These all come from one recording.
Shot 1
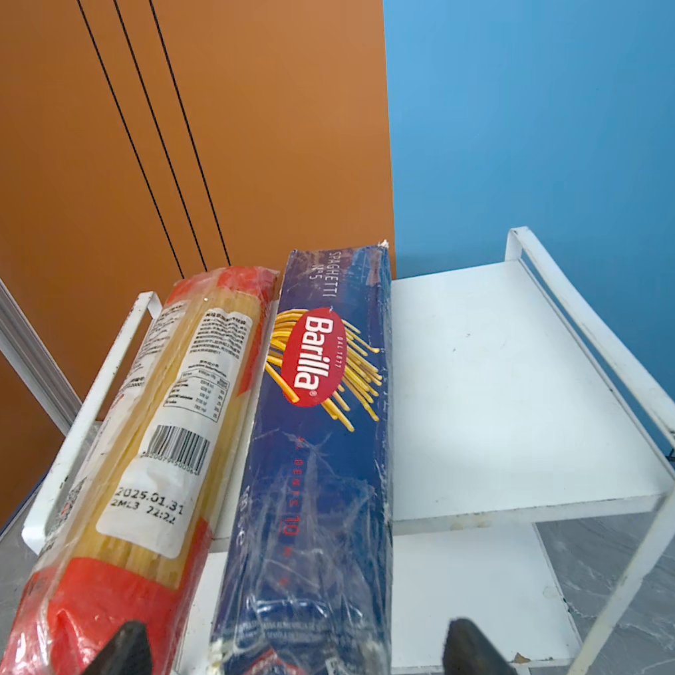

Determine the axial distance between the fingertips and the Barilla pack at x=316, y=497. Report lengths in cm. 7 centimetres
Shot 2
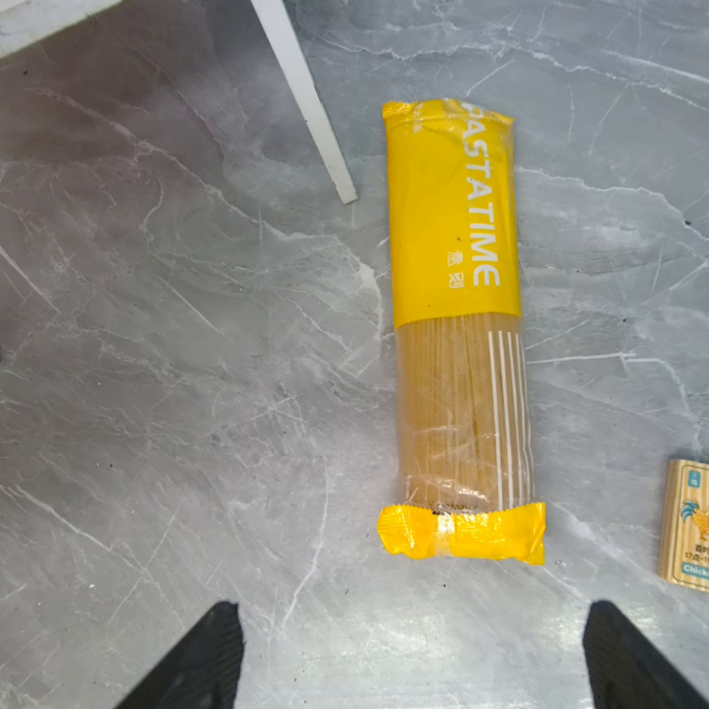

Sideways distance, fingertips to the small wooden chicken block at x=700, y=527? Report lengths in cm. 15 centimetres to the right
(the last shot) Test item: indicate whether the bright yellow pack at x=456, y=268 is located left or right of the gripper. Right
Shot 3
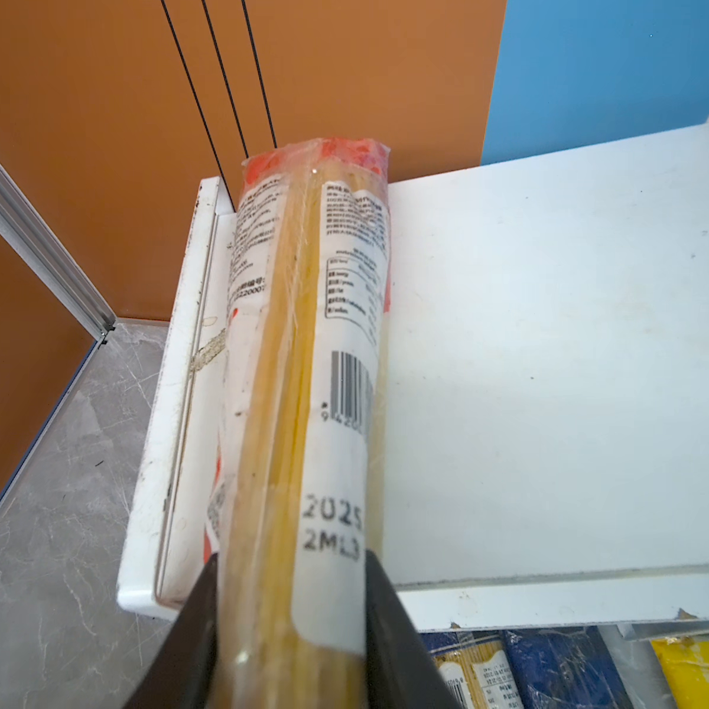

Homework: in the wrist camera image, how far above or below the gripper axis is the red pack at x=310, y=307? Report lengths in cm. 5 centimetres up
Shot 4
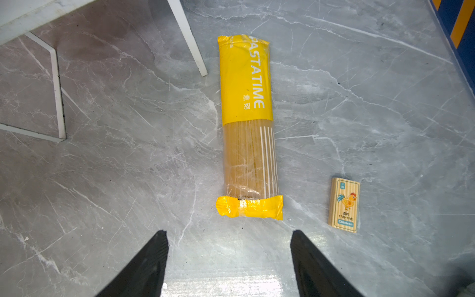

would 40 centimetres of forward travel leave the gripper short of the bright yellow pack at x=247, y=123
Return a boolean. False
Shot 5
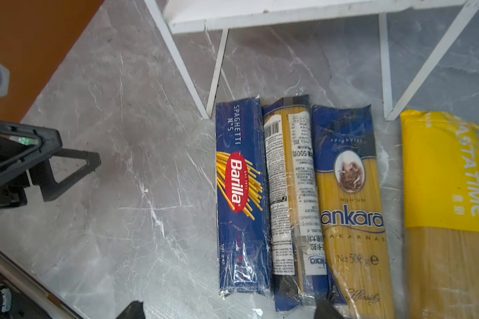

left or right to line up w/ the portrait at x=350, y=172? Right
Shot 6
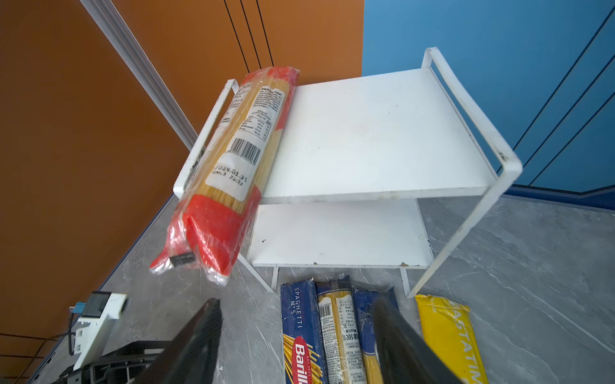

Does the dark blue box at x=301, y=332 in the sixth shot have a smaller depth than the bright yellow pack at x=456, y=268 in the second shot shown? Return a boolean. False
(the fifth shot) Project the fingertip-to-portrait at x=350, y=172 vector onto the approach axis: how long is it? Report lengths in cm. 19 centimetres
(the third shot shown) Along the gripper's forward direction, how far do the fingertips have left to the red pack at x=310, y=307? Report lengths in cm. 4 centimetres
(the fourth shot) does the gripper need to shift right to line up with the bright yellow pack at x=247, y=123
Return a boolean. True
